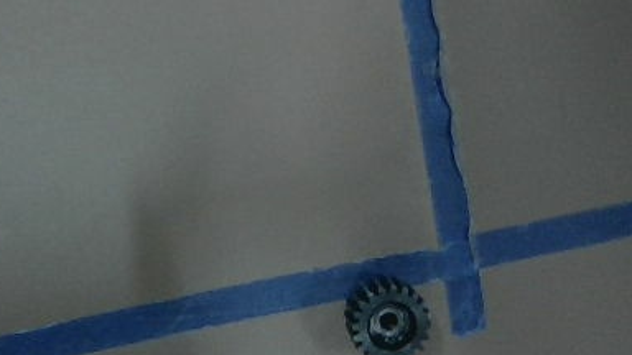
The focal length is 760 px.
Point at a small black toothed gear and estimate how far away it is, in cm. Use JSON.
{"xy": [387, 316], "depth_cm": 20.4}
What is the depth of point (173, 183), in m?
0.202
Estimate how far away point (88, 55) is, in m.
0.198
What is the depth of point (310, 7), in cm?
20.1
